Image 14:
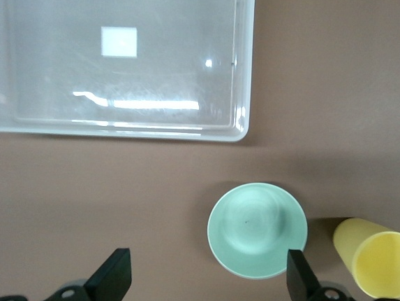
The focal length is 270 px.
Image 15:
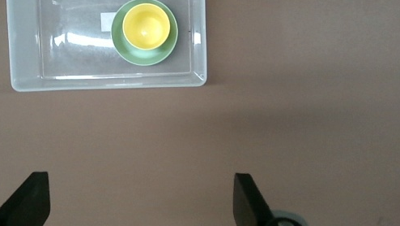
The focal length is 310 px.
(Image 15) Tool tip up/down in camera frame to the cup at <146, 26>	Up.
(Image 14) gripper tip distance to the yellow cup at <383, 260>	28.1 centimeters.
